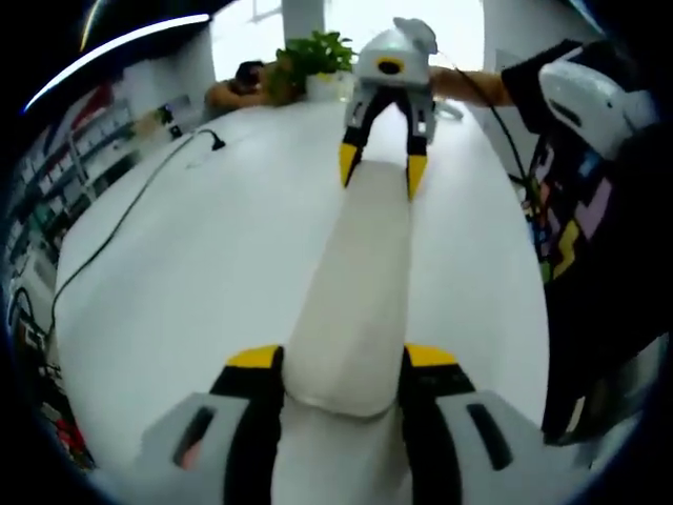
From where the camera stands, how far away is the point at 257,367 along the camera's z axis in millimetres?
80

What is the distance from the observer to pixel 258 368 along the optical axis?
3.14 inches

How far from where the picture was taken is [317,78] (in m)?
0.717

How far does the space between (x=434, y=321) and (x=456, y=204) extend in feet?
0.492

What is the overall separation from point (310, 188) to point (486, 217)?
0.205m

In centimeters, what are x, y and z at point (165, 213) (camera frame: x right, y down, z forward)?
(-26.3, -5.4, 24.6)

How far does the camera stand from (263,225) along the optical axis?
207 millimetres

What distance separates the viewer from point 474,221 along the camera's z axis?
20.1 centimetres

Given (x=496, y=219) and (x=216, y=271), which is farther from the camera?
(x=496, y=219)

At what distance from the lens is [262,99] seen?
0.929 metres

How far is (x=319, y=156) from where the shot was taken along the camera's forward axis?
0.323 metres

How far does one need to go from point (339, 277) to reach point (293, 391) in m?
0.068

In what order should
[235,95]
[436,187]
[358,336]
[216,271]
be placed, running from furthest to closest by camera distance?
[235,95]
[436,187]
[216,271]
[358,336]

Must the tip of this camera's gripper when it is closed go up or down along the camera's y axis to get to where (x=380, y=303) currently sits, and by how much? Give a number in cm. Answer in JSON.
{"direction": "up", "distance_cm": 2.2}

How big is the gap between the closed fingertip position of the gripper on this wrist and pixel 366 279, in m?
0.037

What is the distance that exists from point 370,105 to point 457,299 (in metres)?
0.217

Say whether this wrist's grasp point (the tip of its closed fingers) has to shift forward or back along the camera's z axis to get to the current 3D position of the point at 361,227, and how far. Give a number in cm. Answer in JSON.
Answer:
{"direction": "forward", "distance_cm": 3.4}

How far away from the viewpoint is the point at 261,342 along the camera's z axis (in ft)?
0.411

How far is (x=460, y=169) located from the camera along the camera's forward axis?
28.8cm

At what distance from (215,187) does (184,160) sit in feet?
0.923

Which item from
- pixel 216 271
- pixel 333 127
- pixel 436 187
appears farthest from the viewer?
pixel 333 127

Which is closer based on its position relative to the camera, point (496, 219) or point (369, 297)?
point (369, 297)

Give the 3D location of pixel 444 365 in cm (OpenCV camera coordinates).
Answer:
(4.3, 4.9, 7.7)

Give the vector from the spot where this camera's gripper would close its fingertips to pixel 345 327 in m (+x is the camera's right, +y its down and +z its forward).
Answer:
(0.004, -0.012, -0.020)

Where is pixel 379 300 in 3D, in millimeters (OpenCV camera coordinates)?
(20, 27, 116)

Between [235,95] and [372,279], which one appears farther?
[235,95]

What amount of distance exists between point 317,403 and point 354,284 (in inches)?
2.64
